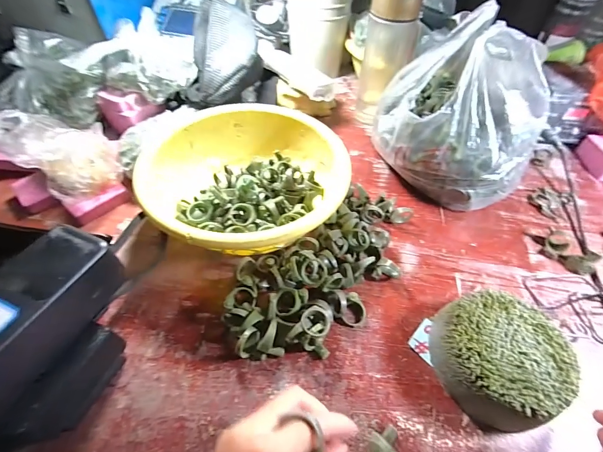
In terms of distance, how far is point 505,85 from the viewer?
312 millimetres

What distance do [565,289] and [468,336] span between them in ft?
0.573

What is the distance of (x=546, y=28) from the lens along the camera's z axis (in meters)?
0.606

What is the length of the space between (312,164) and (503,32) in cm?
24.6

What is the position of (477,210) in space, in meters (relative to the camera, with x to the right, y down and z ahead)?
(0.240, -0.021, 0.403)

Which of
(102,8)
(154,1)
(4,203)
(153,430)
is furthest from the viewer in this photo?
(154,1)

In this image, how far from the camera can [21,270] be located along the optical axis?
8.61 inches

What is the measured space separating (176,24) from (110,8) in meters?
0.111

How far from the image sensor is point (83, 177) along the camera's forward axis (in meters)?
0.374

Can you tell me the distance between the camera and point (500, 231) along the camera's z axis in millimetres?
383

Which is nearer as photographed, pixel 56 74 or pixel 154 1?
pixel 56 74

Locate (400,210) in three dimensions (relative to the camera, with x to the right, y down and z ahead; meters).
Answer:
(0.124, -0.020, 0.372)

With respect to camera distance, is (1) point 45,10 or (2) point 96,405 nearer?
(2) point 96,405

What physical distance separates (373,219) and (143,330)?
0.919ft

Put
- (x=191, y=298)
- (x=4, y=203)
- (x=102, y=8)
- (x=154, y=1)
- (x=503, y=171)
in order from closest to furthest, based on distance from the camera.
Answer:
(x=191, y=298)
(x=503, y=171)
(x=4, y=203)
(x=102, y=8)
(x=154, y=1)

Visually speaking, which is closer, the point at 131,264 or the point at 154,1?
the point at 131,264

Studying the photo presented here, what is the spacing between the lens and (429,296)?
32.2cm

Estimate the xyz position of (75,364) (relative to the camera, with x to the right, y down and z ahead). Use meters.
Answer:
(-0.165, 0.101, 0.226)

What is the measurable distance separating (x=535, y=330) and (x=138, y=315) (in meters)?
0.365

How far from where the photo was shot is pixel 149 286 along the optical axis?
319 millimetres

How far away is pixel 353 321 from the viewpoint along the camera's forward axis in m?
0.302

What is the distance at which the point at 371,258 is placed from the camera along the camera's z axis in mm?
319

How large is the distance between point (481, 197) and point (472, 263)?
0.086 m
